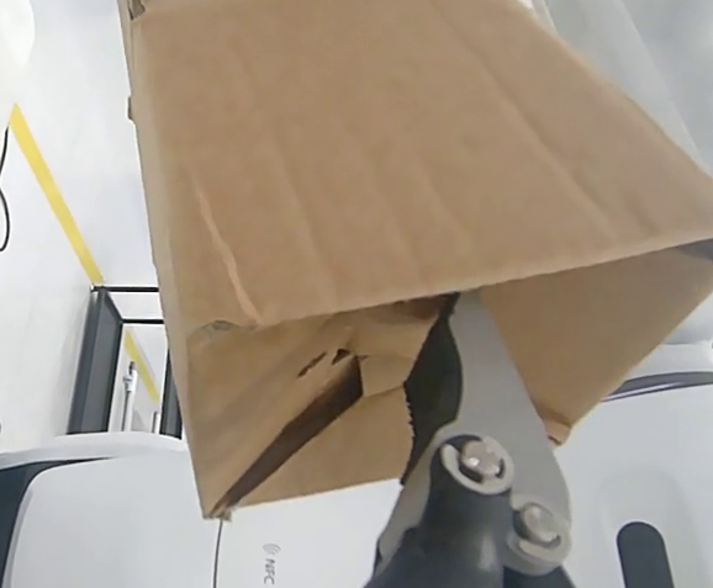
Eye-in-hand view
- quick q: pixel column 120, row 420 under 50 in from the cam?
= no
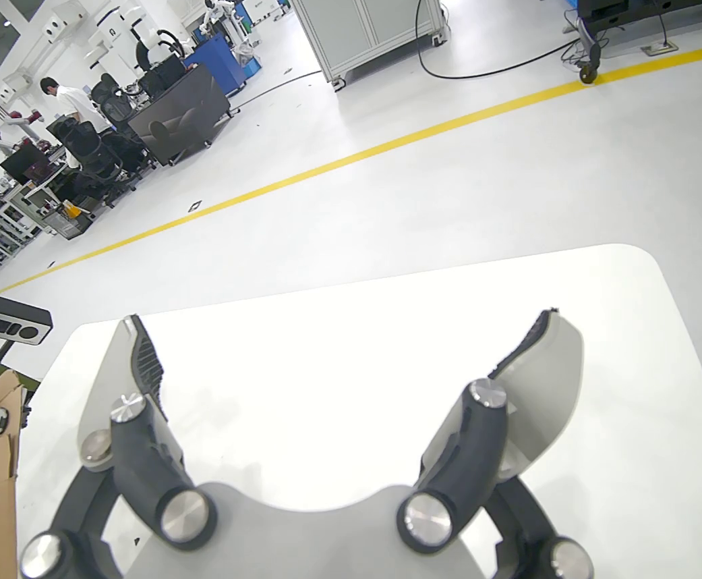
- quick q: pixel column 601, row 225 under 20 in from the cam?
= no
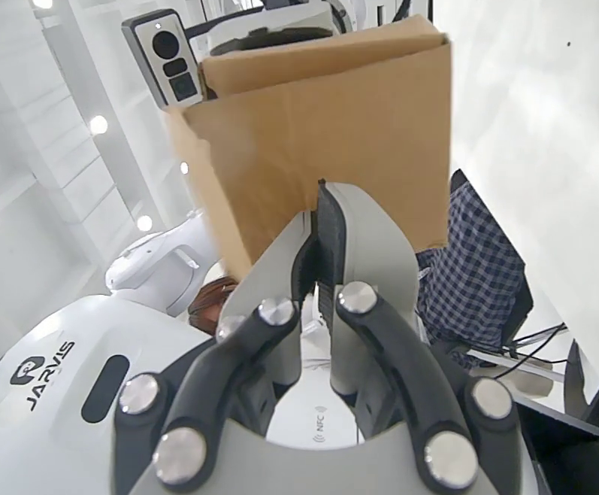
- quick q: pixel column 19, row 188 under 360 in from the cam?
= yes
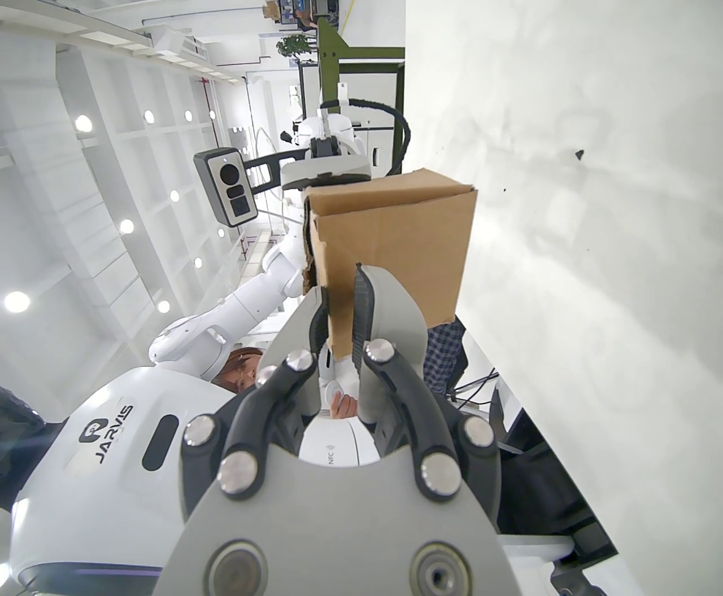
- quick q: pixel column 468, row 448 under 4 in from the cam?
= yes
